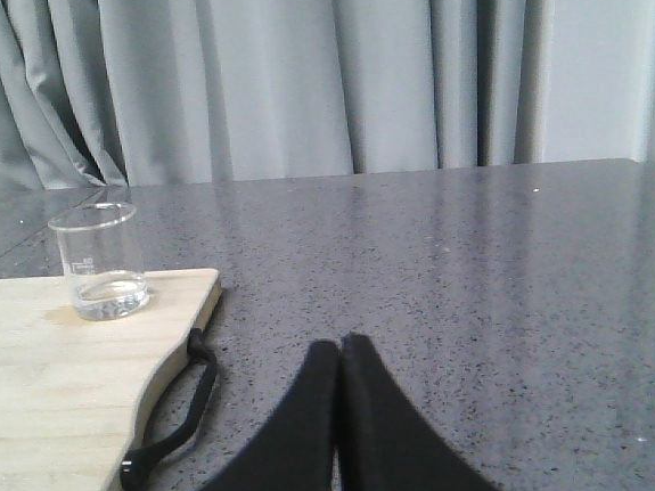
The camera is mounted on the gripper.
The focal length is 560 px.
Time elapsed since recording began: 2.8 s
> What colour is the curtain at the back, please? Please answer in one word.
White
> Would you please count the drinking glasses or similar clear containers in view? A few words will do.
One clear container
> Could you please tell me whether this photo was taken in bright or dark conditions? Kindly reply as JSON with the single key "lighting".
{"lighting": "bright"}
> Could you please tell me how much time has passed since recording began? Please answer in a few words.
2.8 seconds
> how far away is pixel (66,58) from the camera in this shot
A rough figure will do.
657 millimeters
> How far does the camera sit from the black strap at (205,391)? A rough figure will do.
278 millimeters
> Tell me whether pixel (205,154) is closer to the camera than pixel (48,342). (yes/no)
No
